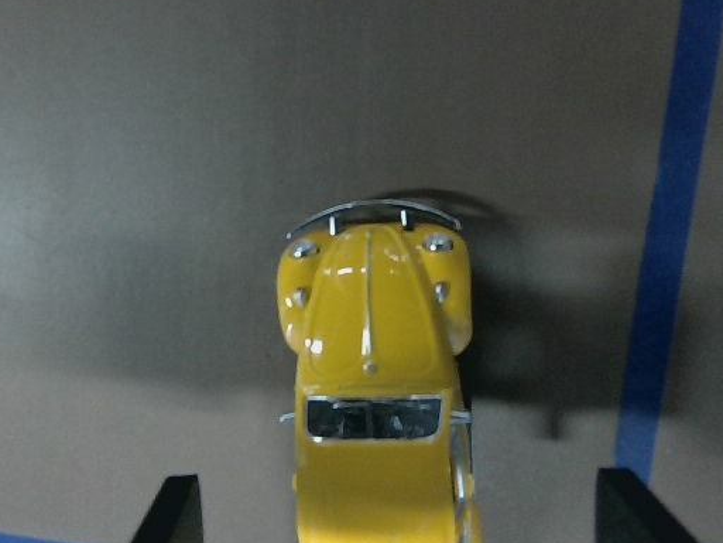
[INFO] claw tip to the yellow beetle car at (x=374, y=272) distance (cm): 5
